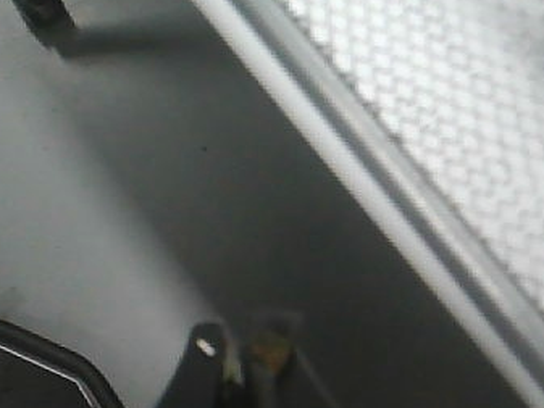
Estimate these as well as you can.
What distance separates pixel (380, 49) from the camera?
=> 212 millimetres
Camera distance of pixel (163, 383)?
=> 918 millimetres
please estimate depth for pixel (68, 100)
=> 974 millimetres
